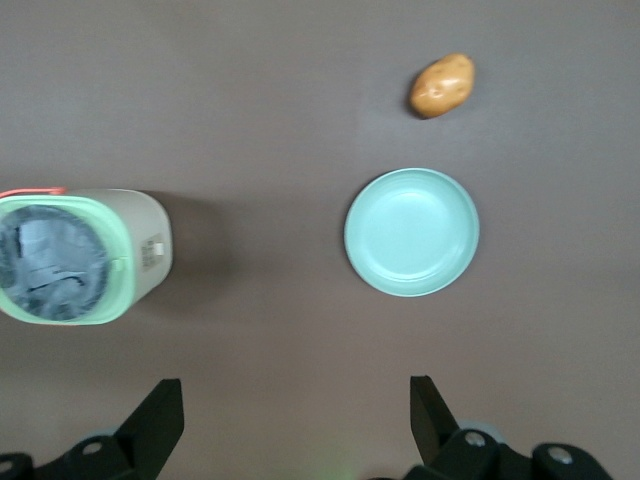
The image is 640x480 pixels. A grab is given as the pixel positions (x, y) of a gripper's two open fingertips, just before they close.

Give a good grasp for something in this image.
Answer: [[426, 60], [455, 116]]

